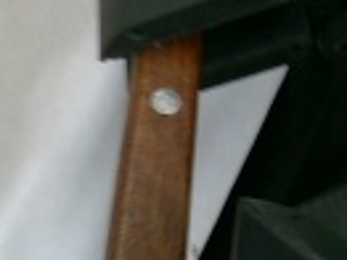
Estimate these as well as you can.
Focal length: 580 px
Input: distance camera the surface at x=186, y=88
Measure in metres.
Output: 0.124 metres
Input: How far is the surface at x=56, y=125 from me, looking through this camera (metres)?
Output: 0.182 metres
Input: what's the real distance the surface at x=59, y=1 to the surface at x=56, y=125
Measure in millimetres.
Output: 41 millimetres
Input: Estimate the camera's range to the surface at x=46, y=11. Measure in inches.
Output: 7.4 inches
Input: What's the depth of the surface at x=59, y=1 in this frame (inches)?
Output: 7.5 inches
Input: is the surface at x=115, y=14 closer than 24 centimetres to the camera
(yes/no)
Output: yes
